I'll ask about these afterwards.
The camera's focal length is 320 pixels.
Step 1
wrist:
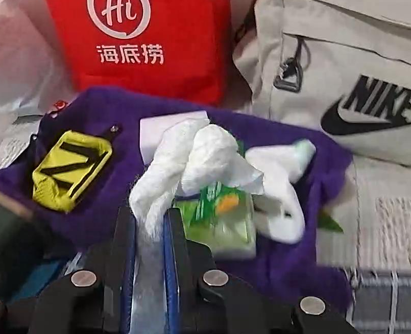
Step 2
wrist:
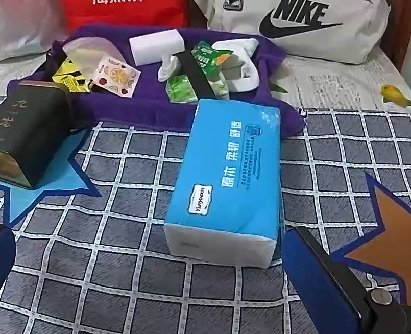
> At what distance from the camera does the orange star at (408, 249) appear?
I'd say 270 mm.
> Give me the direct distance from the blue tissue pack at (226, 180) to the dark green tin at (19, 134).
214 mm
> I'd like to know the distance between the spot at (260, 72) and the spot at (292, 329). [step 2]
roughly 316 mm
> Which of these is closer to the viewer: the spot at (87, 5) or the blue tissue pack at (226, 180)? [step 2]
The nearer one is the blue tissue pack at (226, 180).
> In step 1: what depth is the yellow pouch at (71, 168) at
Depth: 338 mm.
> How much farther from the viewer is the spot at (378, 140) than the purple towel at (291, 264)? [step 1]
My estimate is 78 mm.
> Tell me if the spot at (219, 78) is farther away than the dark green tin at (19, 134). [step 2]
Yes.
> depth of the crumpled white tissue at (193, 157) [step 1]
Maybe 124 mm.
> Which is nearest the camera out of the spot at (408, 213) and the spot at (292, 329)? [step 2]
The spot at (292, 329) is closest.
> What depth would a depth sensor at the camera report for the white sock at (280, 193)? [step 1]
The depth is 262 mm.
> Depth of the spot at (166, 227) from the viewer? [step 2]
Approximately 239 mm.
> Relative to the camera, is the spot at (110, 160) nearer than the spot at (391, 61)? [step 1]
No.
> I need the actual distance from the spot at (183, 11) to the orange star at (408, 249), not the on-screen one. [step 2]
Estimated: 495 mm.
